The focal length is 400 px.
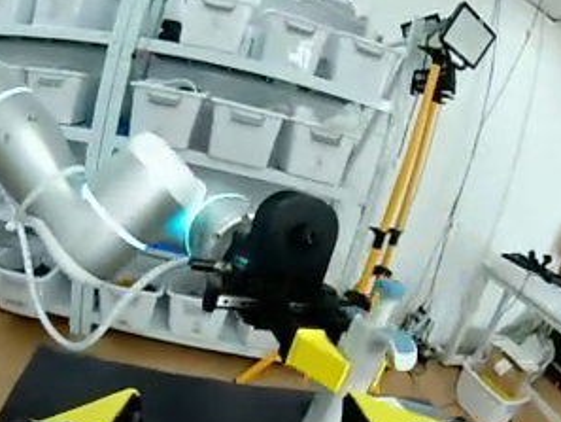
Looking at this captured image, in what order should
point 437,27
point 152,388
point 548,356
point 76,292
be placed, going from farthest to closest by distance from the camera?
1. point 548,356
2. point 76,292
3. point 437,27
4. point 152,388

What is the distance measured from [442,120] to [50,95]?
2.12m

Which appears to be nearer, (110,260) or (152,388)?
(110,260)

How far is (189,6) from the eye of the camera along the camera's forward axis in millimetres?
1419

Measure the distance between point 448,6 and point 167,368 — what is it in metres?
2.59

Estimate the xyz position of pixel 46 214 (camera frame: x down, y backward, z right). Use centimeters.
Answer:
(-0.1, -36.4, -24.2)

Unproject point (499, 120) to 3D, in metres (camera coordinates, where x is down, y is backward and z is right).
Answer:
(-0.637, -2.353, 1.478)

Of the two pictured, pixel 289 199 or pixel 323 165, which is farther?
pixel 323 165

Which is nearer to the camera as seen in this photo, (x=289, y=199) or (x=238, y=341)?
(x=289, y=199)

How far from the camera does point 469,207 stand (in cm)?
245.6

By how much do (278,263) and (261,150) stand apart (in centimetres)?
127.5

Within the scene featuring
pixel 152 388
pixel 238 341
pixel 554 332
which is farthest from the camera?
pixel 554 332

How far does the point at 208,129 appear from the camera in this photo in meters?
1.59

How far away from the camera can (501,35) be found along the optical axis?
220.7 centimetres

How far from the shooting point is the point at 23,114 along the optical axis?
365mm

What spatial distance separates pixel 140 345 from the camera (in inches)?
68.48

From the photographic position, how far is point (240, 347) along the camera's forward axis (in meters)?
1.81

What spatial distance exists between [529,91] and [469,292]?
1.51 meters

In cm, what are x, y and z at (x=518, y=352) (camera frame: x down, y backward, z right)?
(92.3, -228.8, 168.4)

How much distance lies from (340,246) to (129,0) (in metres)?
1.62

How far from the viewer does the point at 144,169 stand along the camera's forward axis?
1.254 ft

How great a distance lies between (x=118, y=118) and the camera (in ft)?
4.90

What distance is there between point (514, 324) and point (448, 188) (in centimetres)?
137.1
